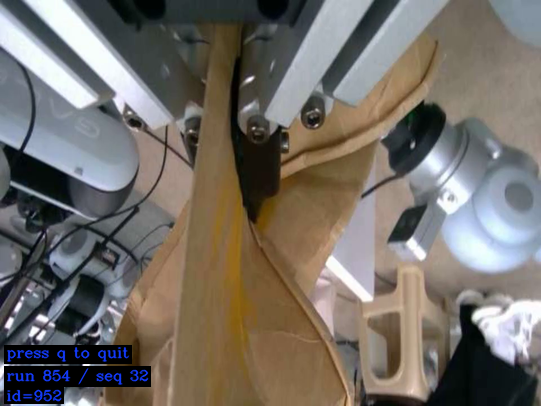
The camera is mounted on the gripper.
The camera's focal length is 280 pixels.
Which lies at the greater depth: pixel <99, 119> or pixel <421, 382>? pixel <421, 382>
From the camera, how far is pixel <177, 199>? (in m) 1.39
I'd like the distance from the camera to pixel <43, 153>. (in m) 0.57
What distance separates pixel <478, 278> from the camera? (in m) 1.22
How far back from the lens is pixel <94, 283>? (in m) 1.82
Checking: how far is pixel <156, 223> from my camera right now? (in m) 1.63
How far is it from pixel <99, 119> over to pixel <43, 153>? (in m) 0.12
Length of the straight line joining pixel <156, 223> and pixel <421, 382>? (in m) 1.47
